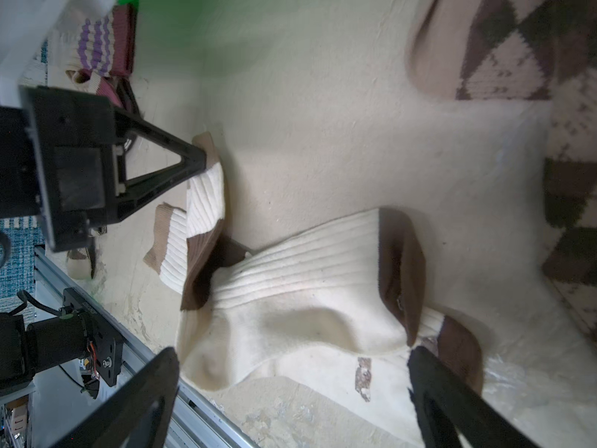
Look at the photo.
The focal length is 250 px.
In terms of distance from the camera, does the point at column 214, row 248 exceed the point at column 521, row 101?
yes
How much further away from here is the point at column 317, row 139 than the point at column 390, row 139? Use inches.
About 1.0 in.
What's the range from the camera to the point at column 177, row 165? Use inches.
7.7 in.
